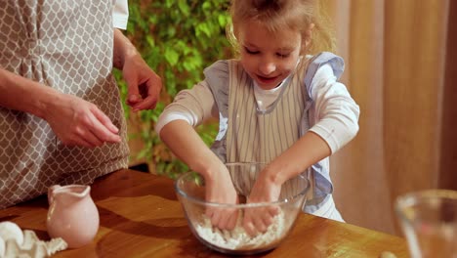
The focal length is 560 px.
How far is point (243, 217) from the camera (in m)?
0.98
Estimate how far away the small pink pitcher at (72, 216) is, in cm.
102.9
